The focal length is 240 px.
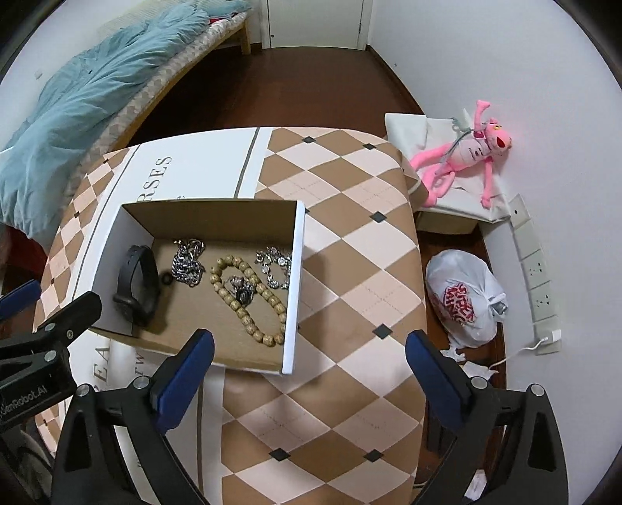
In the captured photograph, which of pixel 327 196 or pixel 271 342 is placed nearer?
pixel 271 342

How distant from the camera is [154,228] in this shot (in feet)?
0.70

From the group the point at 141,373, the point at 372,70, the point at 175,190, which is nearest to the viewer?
the point at 141,373

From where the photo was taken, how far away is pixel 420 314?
0.689 ft

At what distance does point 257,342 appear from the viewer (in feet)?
0.65

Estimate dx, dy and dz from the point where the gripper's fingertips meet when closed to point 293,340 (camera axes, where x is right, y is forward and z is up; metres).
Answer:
(-0.010, 0.005, -0.008)

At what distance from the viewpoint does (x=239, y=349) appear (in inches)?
7.69

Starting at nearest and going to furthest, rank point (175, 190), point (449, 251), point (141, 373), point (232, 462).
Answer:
point (232, 462) → point (141, 373) → point (175, 190) → point (449, 251)

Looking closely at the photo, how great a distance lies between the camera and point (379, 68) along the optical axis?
4.394 ft

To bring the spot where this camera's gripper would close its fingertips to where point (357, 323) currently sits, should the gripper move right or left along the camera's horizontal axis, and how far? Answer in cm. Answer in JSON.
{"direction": "right", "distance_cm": 4.2}

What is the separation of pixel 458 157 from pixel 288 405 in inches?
29.74

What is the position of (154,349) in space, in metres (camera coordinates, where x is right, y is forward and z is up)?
(-0.110, 0.138, -0.060)

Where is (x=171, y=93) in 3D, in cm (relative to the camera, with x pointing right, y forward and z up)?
(-98.3, 116.5, 121.9)

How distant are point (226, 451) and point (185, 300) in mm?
151

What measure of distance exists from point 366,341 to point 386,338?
0.73 inches

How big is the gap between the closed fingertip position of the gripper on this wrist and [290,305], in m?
0.02

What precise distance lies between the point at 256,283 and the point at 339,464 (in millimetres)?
186

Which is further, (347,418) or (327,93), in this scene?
(327,93)

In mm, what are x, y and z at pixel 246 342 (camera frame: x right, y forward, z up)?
(-55, 198, -69)

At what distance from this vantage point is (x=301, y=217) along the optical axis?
16.4 cm

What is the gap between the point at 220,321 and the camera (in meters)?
0.20

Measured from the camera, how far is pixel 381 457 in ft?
0.52

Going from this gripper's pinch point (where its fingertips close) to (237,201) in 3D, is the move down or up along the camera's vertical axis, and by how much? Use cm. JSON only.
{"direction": "up", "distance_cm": 8.5}

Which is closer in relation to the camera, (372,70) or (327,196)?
(327,196)

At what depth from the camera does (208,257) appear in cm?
22.7

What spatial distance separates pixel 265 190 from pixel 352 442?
274mm

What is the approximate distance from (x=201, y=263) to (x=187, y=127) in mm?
1162
